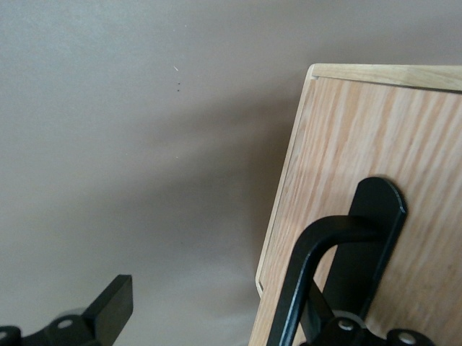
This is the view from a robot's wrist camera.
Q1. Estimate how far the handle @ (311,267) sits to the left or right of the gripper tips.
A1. Right 1.9 inches

